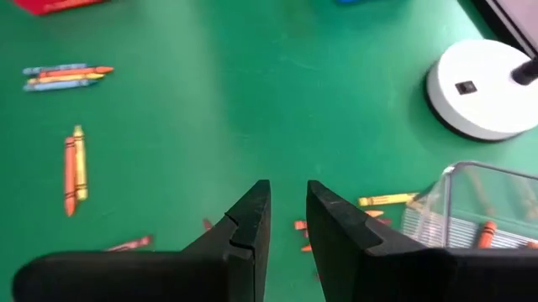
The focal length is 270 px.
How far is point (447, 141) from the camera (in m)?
0.314
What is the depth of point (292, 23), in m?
0.382
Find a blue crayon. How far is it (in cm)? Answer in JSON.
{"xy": [68, 84], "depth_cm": 34.7}
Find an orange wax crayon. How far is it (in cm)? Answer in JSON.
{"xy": [70, 141], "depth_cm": 31.9}
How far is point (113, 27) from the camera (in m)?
0.387
